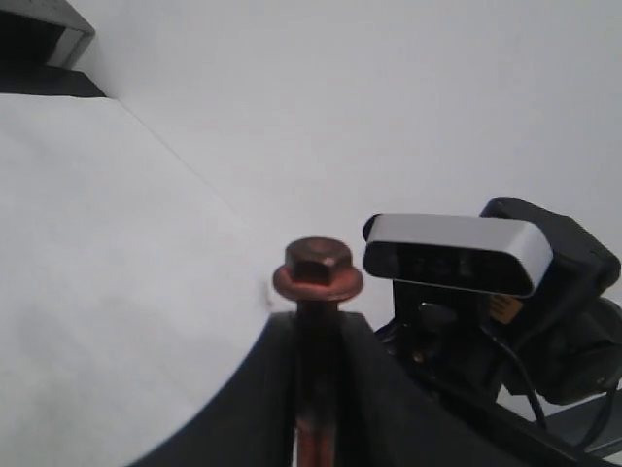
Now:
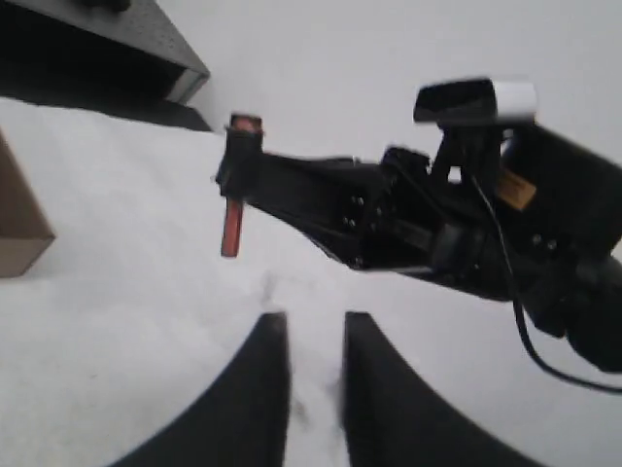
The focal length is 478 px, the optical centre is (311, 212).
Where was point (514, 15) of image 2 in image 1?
out of view
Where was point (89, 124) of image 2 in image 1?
out of view
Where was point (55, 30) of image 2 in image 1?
out of view
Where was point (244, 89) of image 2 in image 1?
[135, 46]
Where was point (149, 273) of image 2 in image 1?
[46, 258]
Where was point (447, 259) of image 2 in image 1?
moved
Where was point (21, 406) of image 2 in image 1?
out of view
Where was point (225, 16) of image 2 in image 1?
out of view
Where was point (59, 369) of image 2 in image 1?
out of view
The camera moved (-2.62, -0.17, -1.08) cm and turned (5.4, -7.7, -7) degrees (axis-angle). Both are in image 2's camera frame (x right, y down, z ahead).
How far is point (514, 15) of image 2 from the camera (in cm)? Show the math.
Same point in image 1: out of view, so can't triangulate
Estimated depth ~ 64.3 cm
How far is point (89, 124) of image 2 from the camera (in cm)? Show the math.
Same point in image 1: out of view, so can't triangulate
Estimated depth ~ 56.7 cm
